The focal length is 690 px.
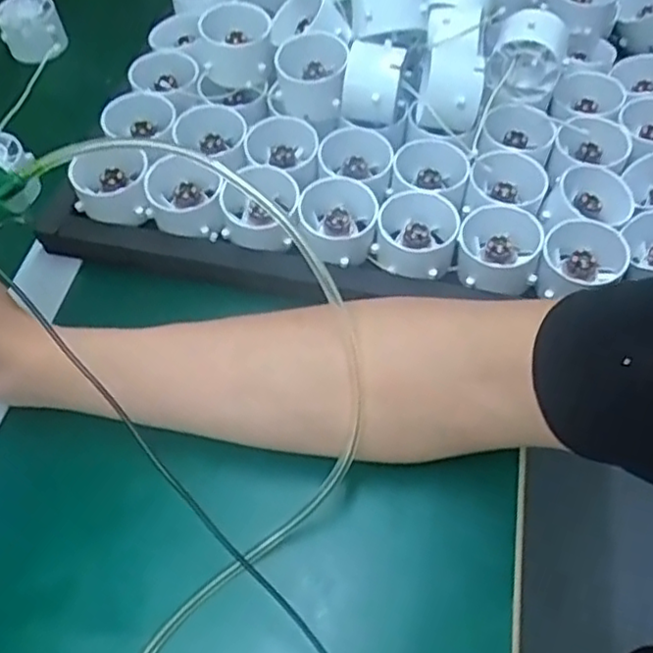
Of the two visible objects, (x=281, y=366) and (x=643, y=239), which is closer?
(x=281, y=366)

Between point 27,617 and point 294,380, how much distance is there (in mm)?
183

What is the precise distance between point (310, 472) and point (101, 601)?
5.00 inches

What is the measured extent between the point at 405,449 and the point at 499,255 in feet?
0.451

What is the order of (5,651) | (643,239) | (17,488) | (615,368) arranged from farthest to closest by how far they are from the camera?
(643,239) → (17,488) → (5,651) → (615,368)

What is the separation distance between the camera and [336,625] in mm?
342

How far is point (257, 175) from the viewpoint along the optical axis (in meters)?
0.457

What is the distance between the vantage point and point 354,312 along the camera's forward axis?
356mm

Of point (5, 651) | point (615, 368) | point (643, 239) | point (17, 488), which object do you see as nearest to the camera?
point (615, 368)

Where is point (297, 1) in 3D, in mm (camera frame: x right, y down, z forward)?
(-21, -235, 498)

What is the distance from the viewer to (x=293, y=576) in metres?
0.352

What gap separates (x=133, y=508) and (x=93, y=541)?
0.027m

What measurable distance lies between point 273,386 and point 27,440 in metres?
0.149

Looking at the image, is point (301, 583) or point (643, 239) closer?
point (301, 583)

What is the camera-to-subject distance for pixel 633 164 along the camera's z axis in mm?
453

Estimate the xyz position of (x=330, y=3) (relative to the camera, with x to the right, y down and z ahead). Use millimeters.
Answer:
(3, -235, 500)

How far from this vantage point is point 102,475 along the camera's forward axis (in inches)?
14.97

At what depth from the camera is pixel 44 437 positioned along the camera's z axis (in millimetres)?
387

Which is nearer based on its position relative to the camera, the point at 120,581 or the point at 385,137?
the point at 120,581

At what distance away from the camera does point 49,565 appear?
1.198ft

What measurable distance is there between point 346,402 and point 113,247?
207 millimetres

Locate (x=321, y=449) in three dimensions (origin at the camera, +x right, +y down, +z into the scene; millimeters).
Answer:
(-3, 66, 367)

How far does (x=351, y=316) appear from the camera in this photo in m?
0.351
